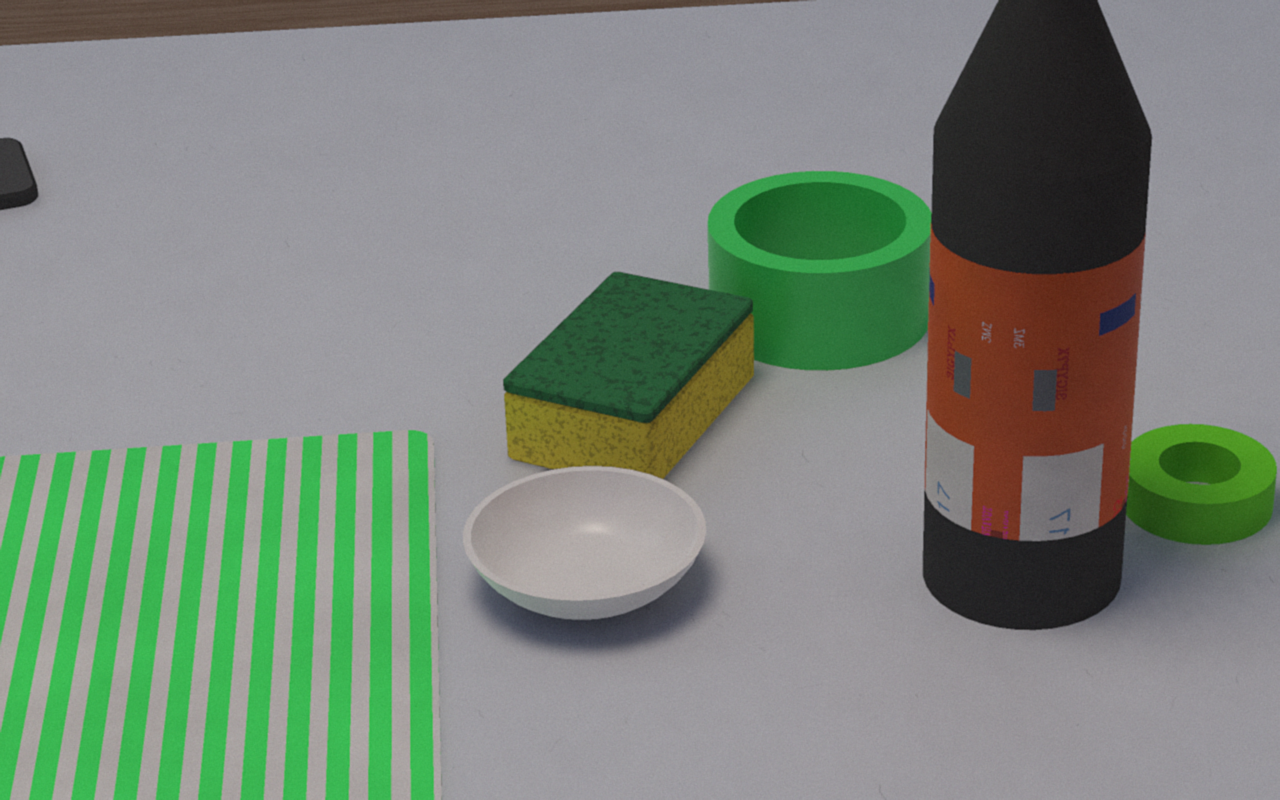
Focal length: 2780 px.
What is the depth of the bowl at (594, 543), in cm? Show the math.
Real size ≈ 9.1 cm
Opposite edges: (463, 543), (703, 543)
Size in the image = 703 − 463 = 240 px
Depth = focal length × real size / size in the image = 2780 × 9.1 / 240 = 105.4 cm
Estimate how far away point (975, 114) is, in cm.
94.9
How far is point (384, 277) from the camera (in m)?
1.29
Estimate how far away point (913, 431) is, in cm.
115.8
